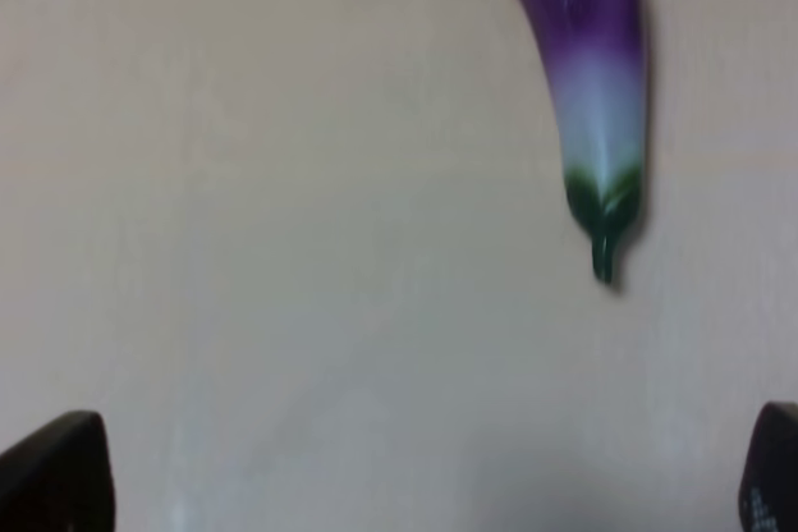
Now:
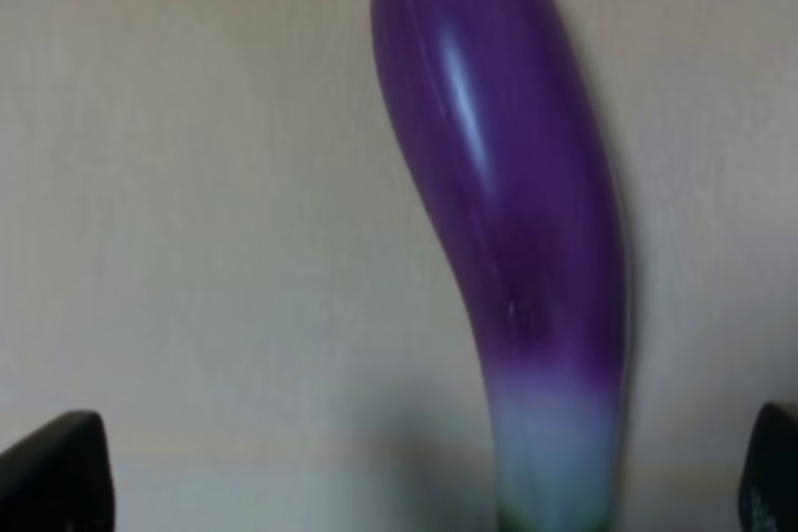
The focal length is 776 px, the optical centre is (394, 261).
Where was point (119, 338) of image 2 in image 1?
[329, 75]
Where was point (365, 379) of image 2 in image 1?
[475, 88]
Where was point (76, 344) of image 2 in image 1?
[305, 80]
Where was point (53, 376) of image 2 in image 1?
[293, 98]
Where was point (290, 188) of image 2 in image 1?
out of view
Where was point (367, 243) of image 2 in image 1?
[472, 12]
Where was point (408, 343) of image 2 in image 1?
[500, 66]
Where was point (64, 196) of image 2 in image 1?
[293, 0]
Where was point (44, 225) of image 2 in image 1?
[283, 17]
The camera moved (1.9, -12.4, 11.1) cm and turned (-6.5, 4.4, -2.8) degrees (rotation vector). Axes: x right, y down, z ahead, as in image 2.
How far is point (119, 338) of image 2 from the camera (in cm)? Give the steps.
Match in image 1: (329, 75)
Lens distortion: small
Without the rotation = (329, 75) rotated by (6.5, -4.4, 2.8) degrees = (277, -28)
Parallax in y = -28 - 338 = -366 px
Pixels from centre = -28 - 261 = -289 px
Depth = (focal length * move down - pixels from centre * move ahead) / parallax = (776 * (-12.4) - (-289) * 11.1) / (-366) = (-9622.4 - (-3207.9)) / (-366) = -6414.5 / (-366) = 17.5 cm
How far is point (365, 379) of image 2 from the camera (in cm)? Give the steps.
Match in image 1: (475, 88)
Lens distortion: small
Without the rotation = (475, 88) rotated by (6.5, -4.4, 2.8) degrees = (427, -3)
Parallax in y = -3 - 379 = -382 px
Pixels from centre = -3 - 261 = -264 px
Depth = (focal length * move down - pixels from centre * move ahead) / parallax = (776 * (-12.4) - (-264) * 11.1) / (-382) = (-9622.4 - (-2930.4)) / (-382) = -6692 / (-382) = 17.5 cm
